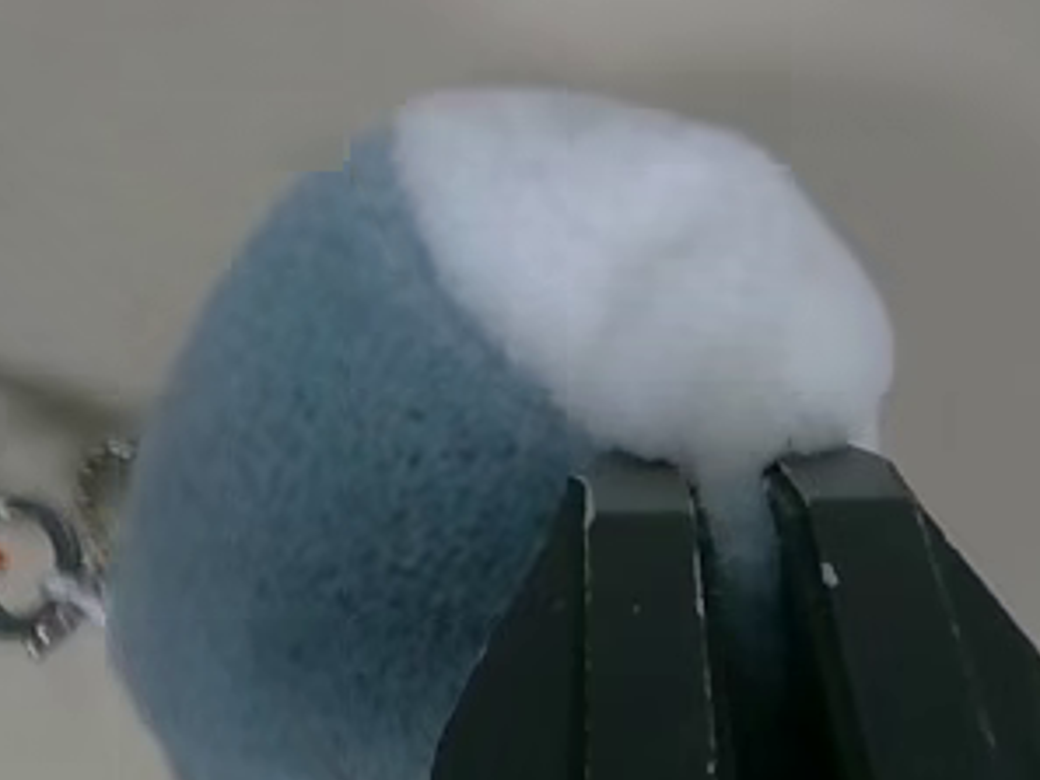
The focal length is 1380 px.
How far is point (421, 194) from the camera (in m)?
0.106
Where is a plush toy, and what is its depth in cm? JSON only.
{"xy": [534, 285], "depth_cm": 10.0}
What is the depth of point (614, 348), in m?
0.096
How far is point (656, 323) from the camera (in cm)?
9.7
